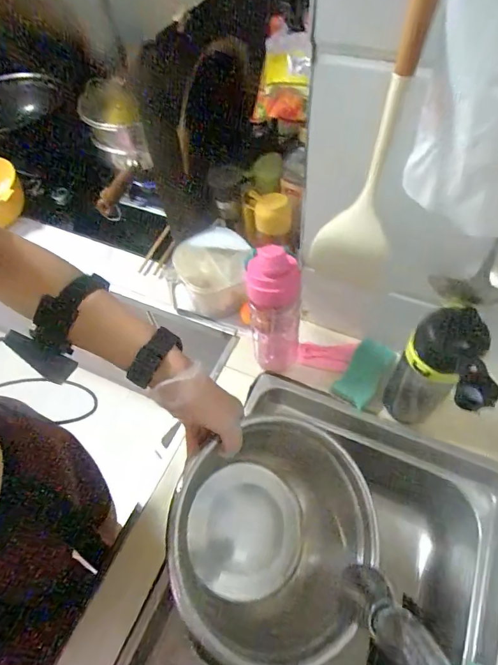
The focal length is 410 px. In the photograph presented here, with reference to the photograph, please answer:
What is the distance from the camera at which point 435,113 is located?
361 millimetres

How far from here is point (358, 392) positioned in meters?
0.66

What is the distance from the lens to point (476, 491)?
0.59 metres

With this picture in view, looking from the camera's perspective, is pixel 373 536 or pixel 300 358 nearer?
pixel 373 536

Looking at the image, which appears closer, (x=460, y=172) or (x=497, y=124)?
(x=497, y=124)

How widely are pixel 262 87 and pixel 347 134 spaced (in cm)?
23.0

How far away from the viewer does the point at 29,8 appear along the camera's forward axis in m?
0.92

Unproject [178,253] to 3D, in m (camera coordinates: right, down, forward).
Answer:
(-0.129, -0.144, 0.748)

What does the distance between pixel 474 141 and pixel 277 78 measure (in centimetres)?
34.7

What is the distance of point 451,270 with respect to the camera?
474 mm

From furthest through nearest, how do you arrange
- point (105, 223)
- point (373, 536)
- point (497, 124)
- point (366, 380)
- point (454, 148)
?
point (105, 223) → point (366, 380) → point (373, 536) → point (454, 148) → point (497, 124)

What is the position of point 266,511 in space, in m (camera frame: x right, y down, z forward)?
(0.027, 0.277, 0.631)

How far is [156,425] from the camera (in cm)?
106.7

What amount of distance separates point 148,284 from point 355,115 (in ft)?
1.77

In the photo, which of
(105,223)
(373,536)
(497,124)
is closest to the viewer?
(497,124)

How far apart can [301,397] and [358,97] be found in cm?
44.0

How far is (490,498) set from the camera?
58.5 centimetres

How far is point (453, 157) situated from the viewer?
0.37 metres

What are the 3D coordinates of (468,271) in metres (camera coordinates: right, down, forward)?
(0.249, -0.069, 0.462)

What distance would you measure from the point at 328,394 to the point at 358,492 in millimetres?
198

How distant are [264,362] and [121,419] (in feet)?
1.75

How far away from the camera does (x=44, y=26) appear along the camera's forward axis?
93.6 centimetres

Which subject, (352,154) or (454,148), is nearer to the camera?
(454,148)
